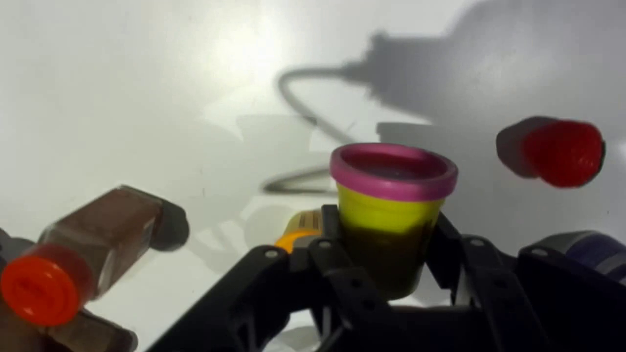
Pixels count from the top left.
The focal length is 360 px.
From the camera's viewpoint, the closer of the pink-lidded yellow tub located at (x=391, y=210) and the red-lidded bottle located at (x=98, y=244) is the pink-lidded yellow tub.
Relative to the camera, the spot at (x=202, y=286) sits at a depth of thirty-two centimetres.
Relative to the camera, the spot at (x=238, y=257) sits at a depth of thirty-one centimetres.
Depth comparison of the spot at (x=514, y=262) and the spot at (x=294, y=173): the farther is the spot at (x=294, y=173).
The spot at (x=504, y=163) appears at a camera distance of twenty-seven centimetres.
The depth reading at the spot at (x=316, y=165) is twenty-eight centimetres.
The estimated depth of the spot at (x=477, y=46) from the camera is twenty-five centimetres.
